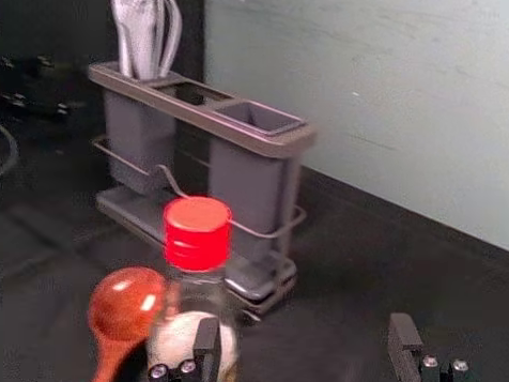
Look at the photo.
Q1. Give me the width of the red cap, please. Reply in plain English.
A1. Around 27 mm across.

